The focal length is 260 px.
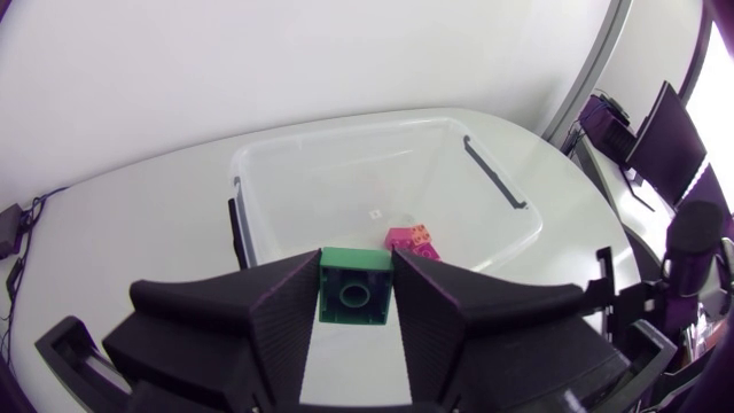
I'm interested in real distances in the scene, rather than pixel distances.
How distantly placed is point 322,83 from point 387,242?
351 millimetres

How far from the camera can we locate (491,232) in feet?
1.055

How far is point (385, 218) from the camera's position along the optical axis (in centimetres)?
41.3

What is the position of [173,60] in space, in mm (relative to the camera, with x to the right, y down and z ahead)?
(-315, -219, 328)

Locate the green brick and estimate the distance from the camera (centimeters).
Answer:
[354, 290], 10.5 centimeters

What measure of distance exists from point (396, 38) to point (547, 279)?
1.925ft

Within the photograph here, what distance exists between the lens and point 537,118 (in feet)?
3.631

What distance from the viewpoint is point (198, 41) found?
1.083 feet

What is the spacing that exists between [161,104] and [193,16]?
17.9 centimetres

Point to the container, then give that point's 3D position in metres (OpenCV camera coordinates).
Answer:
(506, 191), at (0.175, 0.005, 0.268)

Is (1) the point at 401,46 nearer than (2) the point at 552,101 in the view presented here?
Yes

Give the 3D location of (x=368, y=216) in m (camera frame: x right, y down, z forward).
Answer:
(0.019, 0.044, 0.389)

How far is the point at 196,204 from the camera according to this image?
14.88 inches

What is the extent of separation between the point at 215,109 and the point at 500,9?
76.2 centimetres

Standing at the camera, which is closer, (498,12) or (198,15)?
(198,15)

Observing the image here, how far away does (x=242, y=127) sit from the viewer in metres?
0.506

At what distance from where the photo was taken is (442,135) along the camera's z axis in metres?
0.327

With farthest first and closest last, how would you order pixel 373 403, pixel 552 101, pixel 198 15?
pixel 552 101 > pixel 198 15 > pixel 373 403

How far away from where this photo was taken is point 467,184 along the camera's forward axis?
0.325 meters
